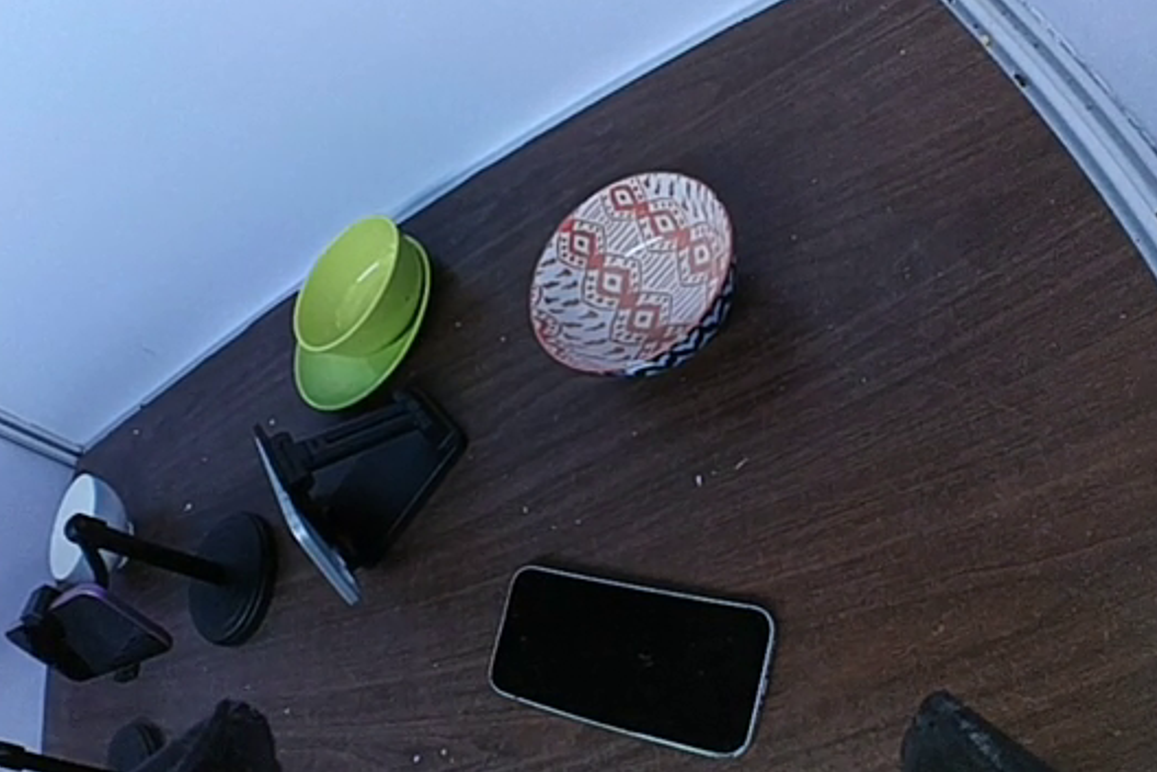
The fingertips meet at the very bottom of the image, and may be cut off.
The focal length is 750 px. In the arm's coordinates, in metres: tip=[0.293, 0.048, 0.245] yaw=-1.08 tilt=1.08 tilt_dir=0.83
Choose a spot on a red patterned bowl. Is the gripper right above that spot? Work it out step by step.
Red patterned bowl: pixel (634, 266)
Where the gripper would land: (889, 742)
Offset right in the picture ≈ -0.093 m
Offset up in the picture ≈ 0.270 m
Picture right, in the arm's axes = (cos(yaw), sin(yaw)) = (cos(-1.08), sin(-1.08)) = (0.471, -0.882)
Picture up, in the arm's axes = (-sin(yaw), cos(yaw)) = (0.882, 0.471)
Move = offset right * picture right + offset up * picture up = -0.093 * (0.471, -0.882) + 0.270 * (0.882, 0.471) = (0.194, 0.209) m
New position = tip + move = (0.293, 0.048) + (0.194, 0.209) = (0.487, 0.257) m
Distance to move = sqrt(0.194^2 + 0.209^2) = 0.285 m
Lined up (within 0.02 m)? 0.285 >= 0.02, so no
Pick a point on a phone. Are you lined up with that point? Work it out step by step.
Phone: pixel (638, 661)
Where the gripper would land: (889, 742)
Offset right in the picture ≈ -0.112 m
Offset up in the picture ≈ 0.052 m
Picture right, in the arm's axes = (cos(yaw), sin(yaw)) = (cos(-1.08), sin(-1.08)) = (0.471, -0.882)
Picture up, in the arm's axes = (-sin(yaw), cos(yaw)) = (0.882, 0.471)
Move = offset right * picture right + offset up * picture up = -0.112 * (0.471, -0.882) + 0.052 * (0.882, 0.471) = (-0.007, 0.123) m
New position = tip + move = (0.293, 0.048) + (-0.007, 0.123) = (0.286, 0.171) m
Distance to move = sqrt((-0.007)^2 + 0.123^2) = 0.123 m
Lined up (within 0.02 m)? 0.123 >= 0.02, so no
